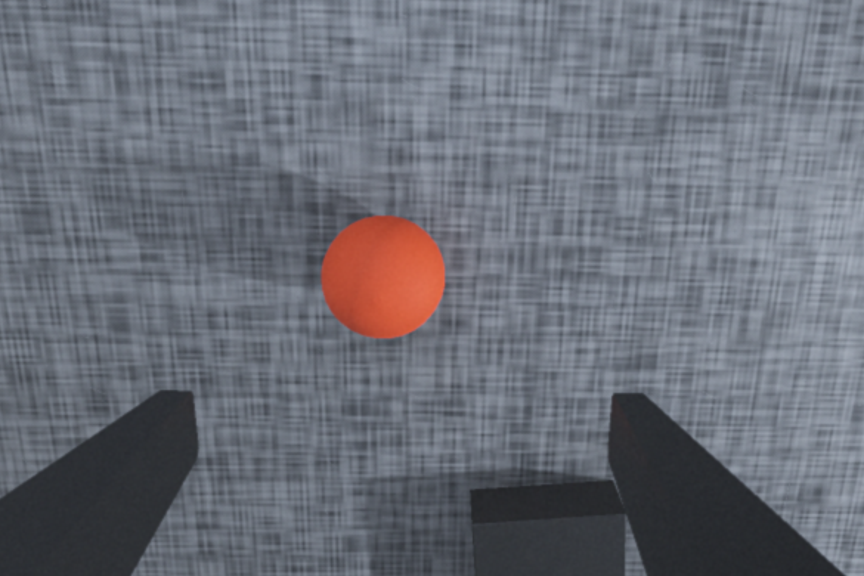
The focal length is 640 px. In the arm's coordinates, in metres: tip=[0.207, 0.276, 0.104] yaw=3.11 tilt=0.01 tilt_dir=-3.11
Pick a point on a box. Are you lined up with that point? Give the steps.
Box: at (550, 542)
Spot straight below the gripper: (428, 199)
Error right in the image ~ 0.067 m
Error up in the image ~ -0.184 m
Image right, in the arm's axes = (cos(yaw), sin(yaw)) = (cos(3.11), sin(3.11)) = (-1.000, 0.032)
Image up, in the arm's axes = (-sin(yaw), cos(yaw)) = (-0.032, -1.000)
Move = error right * image right + error up * image up = 0.067 * (-1.000, 0.032) + (-0.184) * (-0.032, -1.000) = (-0.061, 0.186) m
New position = tip + move = (0.207, 0.276) + (-0.061, 0.186) = (0.146, 0.462) m
Length of the move = sqrt((-0.061)**2 + 0.186**2) = 0.196 m
Lined up (within 0.02 m)? 0.196 >= 0.02, so no
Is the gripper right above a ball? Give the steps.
Ball: at (383, 276)
Spot straight below the gripper: (428, 199)
Error right in the image ~ -0.018 m
Error up in the image ~ -0.021 m
Image right, in the arm's axes = (cos(yaw), sin(yaw)) = (cos(3.11), sin(3.11)) = (-1.000, 0.032)
Image up, in the arm's axes = (-sin(yaw), cos(yaw)) = (-0.032, -1.000)
Move = error right * image right + error up * image up = -0.018 * (-1.000, 0.032) + (-0.021) * (-0.032, -1.000) = (0.019, 0.020) m
New position = tip + move = (0.207, 0.276) + (0.019, 0.020) = (0.226, 0.296) m
Length of the move = sqrt(0.019**2 + 0.020**2) = 0.028 m
Lined up (within 0.02 m)? 0.028 >= 0.02, so no
